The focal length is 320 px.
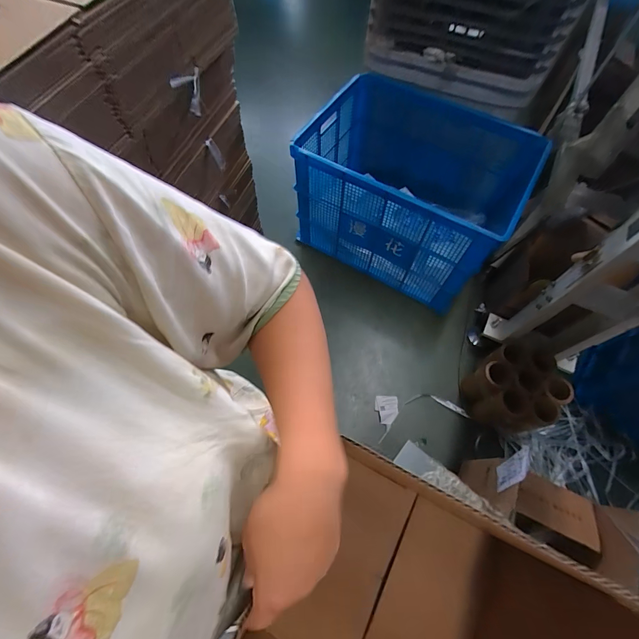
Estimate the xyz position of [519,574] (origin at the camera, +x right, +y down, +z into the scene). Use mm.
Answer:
(351, 448, 570)

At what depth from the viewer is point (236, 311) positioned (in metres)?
0.24

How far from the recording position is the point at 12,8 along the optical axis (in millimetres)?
386

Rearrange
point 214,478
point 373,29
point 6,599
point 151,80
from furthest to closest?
point 373,29
point 151,80
point 214,478
point 6,599

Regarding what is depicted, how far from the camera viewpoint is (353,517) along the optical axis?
68.3 cm

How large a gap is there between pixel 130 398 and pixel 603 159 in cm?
120.4

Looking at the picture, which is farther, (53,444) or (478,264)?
(478,264)

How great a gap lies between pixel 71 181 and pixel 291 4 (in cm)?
265.1

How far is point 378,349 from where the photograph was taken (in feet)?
4.36

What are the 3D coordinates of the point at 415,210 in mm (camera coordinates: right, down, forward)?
(311, -351, 1047)

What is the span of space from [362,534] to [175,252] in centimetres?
70.4

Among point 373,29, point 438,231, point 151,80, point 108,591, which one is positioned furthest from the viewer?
point 373,29

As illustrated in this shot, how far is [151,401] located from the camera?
17.0 centimetres

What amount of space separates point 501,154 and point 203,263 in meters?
1.49

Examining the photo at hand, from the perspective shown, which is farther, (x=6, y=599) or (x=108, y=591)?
(x=108, y=591)

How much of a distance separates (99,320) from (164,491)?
0.302 ft

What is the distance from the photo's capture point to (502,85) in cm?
115.1

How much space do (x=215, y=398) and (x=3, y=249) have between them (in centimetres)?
12.7

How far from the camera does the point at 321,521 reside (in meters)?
0.21

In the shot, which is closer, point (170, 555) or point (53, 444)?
point (53, 444)

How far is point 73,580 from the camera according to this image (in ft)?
0.42

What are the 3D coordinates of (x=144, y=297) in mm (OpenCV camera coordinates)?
(-94, -12, 174)

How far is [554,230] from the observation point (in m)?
1.24
